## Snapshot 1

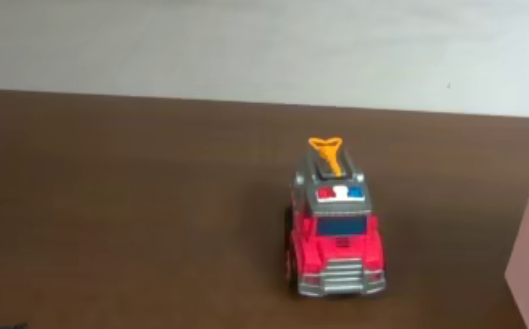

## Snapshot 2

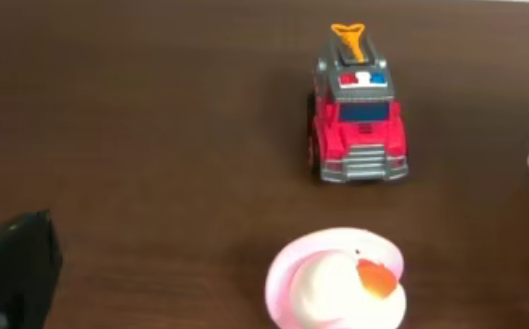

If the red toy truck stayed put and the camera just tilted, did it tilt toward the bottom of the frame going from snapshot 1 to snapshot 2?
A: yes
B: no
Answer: A
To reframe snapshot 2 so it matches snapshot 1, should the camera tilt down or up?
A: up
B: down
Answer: A
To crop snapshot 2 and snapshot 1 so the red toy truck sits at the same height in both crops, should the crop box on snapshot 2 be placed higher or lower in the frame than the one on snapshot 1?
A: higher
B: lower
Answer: A
